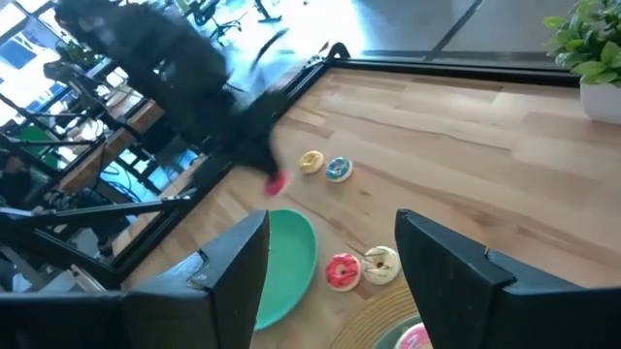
[INFO] camera depth of the blue donut near (340,166): 55.0 cm.
[INFO] nearer the camera, the pink-frosted donut near (343,268) or the yellow donut near (311,160): The pink-frosted donut.
[INFO] the pink-frosted donut near (343,268) width: 4.7 cm.
